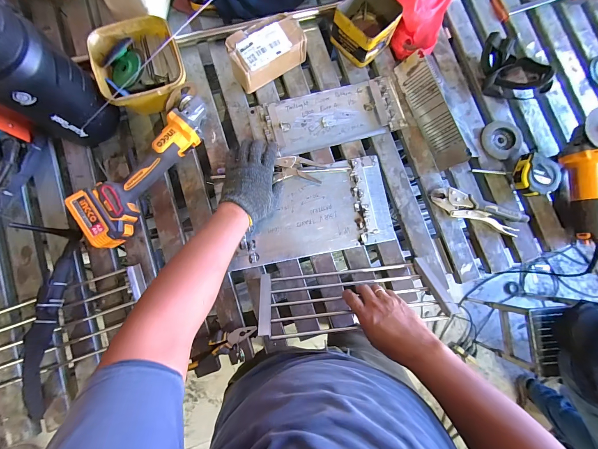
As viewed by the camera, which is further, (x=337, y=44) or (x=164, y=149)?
(x=337, y=44)

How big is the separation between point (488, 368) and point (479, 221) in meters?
1.202

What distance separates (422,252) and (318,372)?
376 mm

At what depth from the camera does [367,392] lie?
34.7 cm

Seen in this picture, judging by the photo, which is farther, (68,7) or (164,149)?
(68,7)

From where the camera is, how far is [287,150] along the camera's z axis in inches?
24.64

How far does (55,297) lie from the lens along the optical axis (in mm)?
538

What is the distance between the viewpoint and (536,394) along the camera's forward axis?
124.9 cm

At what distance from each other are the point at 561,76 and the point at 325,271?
2.509 ft

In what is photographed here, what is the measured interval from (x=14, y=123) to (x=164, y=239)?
37.3 cm

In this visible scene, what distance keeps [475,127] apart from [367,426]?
67.5 cm

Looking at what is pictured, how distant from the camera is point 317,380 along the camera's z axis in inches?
14.39

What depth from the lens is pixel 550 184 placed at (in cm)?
59.2

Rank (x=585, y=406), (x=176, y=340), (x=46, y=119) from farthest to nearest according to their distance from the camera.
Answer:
(x=585, y=406)
(x=46, y=119)
(x=176, y=340)

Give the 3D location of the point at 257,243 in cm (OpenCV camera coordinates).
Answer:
(-9.3, 4.2, 60.1)

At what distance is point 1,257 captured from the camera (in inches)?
22.96

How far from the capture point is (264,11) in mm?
631

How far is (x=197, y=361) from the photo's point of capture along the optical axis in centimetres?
55.4

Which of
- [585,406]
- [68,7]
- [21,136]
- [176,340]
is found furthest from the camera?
[585,406]

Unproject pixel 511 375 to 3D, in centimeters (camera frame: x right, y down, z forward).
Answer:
(106.6, 75.7, 135.8)

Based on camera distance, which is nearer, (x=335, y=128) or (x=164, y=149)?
(x=164, y=149)

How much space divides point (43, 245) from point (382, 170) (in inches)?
30.78

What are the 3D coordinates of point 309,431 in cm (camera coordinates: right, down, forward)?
(1.2, 23.0, 30.1)
